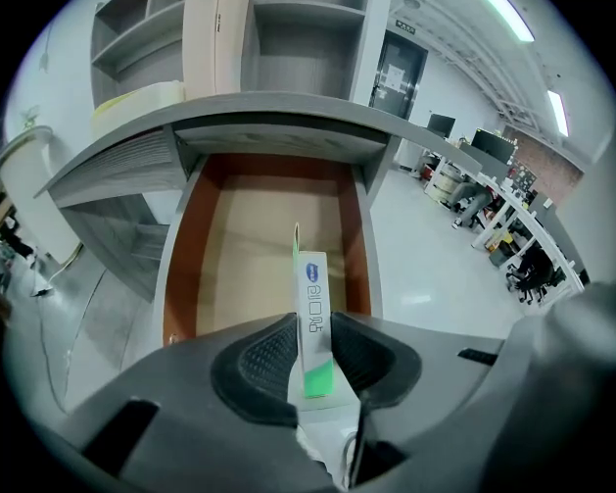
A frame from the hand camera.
The 3D distance between the surface at (296, 155) and the surface at (241, 178) comes to 104 mm.
The distance between the lens and the surface at (241, 178) is 207 mm.
In this photo, of the surface at (194, 229) and the surface at (257, 156), the more distant one is the surface at (257, 156).
Going straight from the surface at (270, 271) to the surface at (276, 196) covers 106 mm.
Checking the surface at (276, 196) against the surface at (218, 255), the one with less depth is the surface at (218, 255).
The z-distance from the camera to the surface at (270, 271) is 170 mm.
